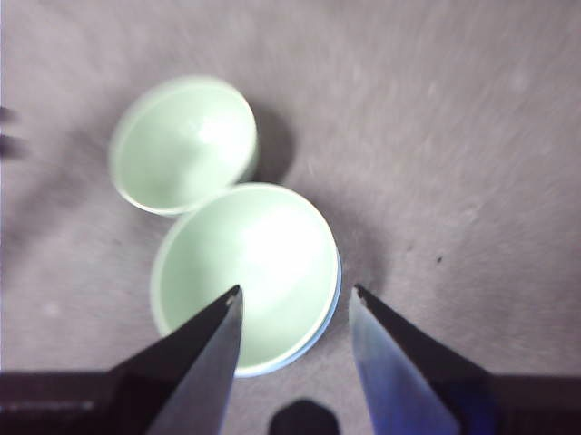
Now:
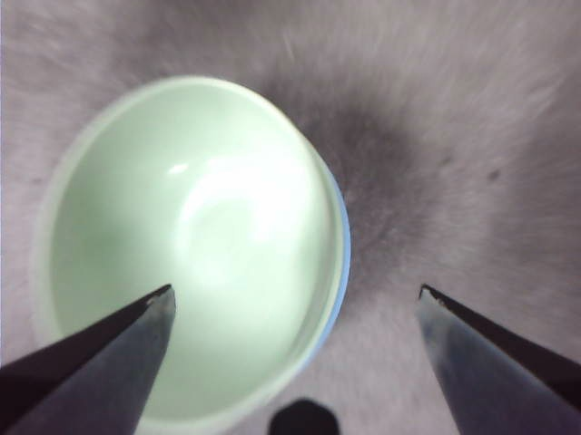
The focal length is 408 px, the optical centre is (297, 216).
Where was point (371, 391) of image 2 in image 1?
[353, 404]
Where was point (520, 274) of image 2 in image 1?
[455, 325]
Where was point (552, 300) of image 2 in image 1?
[475, 343]
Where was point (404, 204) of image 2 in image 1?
[381, 274]
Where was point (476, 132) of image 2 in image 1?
[428, 232]
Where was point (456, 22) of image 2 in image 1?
[418, 164]
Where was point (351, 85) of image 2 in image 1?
[350, 195]
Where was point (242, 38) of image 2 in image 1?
[281, 159]
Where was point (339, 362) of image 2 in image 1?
[332, 382]
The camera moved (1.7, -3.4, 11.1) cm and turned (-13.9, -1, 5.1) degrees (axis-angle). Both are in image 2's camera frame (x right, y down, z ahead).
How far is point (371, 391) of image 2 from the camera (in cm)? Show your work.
Same point in image 1: (353, 404)
Lens distortion: small
Without the rotation = (353, 404) rotated by (13.9, 1, -5.1) degrees = (367, 289)
Parallax in y = 289 - 391 = -102 px
Pixels from centre = 289 - 216 = 73 px
Depth = (focal length * move down - pixels from centre * move ahead) / parallax = (408 * (-3.4) - 73 * 11.1) / (-102) = (-1387.2 - 810.3) / (-102) = -2197.5 / (-102) = 21.5 cm
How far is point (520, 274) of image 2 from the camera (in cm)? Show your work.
Same point in image 1: (455, 325)
Lens distortion: small
Without the rotation = (455, 325) rotated by (13.9, 1, -5.1) degrees = (463, 210)
Parallax in y = 210 - 274 = -64 px
Pixels from centre = 210 - 216 = -6 px
Depth = (focal length * move down - pixels from centre * move ahead) / parallax = (408 * (-3.4) - (-6) * 11.1) / (-64) = (-1387.2 - (-66.6)) / (-64) = -1320.6 / (-64) = 20.6 cm
